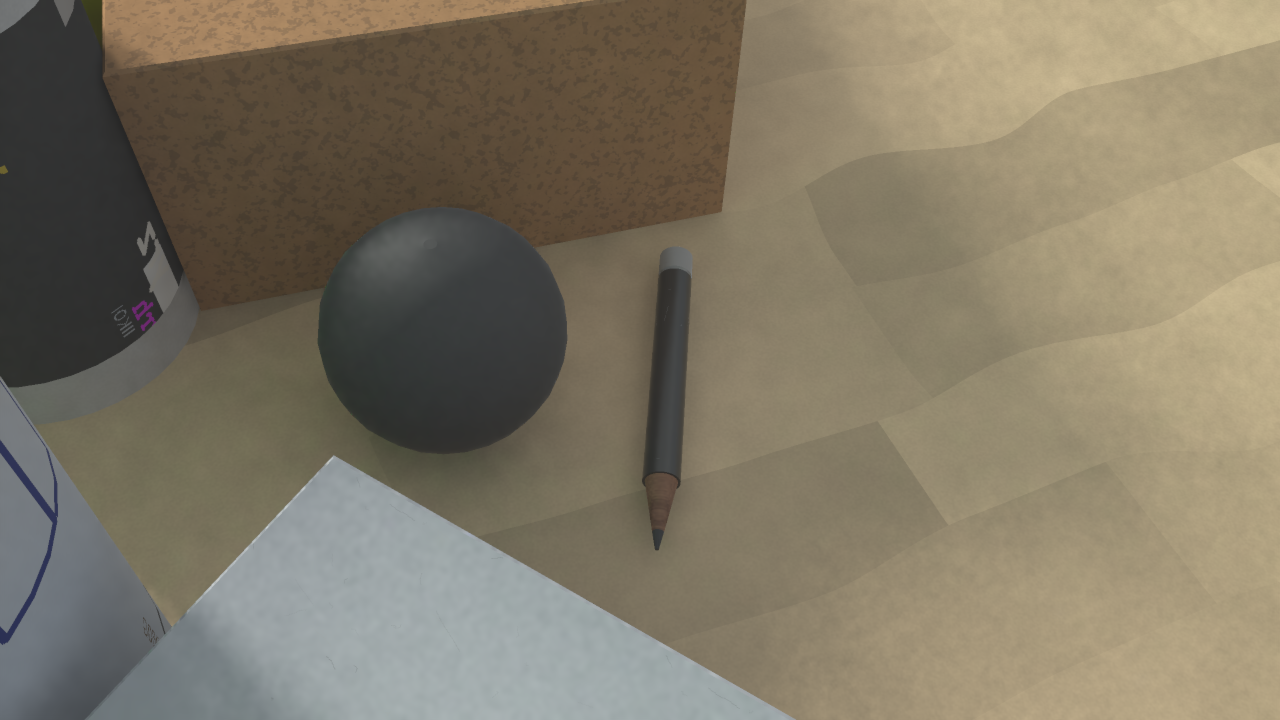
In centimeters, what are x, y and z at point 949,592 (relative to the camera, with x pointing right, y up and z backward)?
(7.0, -5.2, -25.0)

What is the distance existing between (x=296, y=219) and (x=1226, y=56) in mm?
313

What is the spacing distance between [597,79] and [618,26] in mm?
15

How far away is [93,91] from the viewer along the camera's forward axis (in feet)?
0.77

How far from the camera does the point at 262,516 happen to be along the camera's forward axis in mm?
257

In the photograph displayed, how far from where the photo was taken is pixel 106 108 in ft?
0.79

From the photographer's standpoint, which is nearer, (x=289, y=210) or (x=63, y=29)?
(x=63, y=29)

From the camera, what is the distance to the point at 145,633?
17.4cm

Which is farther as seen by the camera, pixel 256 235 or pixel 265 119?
pixel 256 235

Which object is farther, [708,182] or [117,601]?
[708,182]

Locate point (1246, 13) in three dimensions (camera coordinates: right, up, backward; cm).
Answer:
(21.8, 12.4, -39.8)

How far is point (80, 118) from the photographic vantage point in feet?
0.76

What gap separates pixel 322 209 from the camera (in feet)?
0.92

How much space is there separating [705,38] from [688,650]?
0.15m

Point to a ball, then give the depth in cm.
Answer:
(442, 330), 22.9 cm

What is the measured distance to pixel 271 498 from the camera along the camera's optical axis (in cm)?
26.1

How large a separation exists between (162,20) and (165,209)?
4.5 cm

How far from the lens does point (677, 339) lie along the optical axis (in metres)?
0.28
